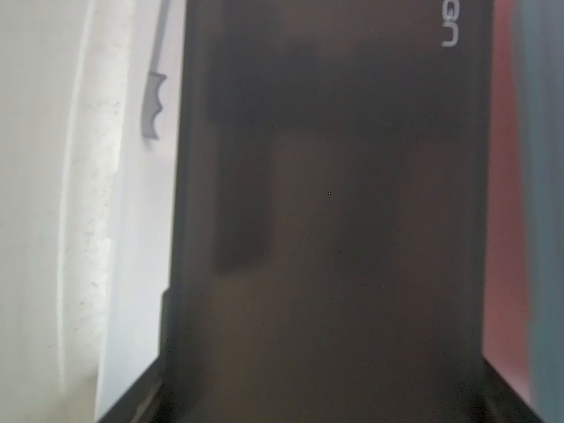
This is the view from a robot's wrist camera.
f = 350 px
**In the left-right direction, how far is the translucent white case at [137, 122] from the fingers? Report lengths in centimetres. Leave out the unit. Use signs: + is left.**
8.1

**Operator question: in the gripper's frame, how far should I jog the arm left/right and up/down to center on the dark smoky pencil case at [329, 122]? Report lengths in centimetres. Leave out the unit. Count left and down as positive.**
(0.1, -6.2)

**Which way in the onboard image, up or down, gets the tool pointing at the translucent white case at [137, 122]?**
up

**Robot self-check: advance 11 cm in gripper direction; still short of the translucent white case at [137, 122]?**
No.

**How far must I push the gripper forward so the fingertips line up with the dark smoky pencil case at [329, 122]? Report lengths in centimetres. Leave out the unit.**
0.7

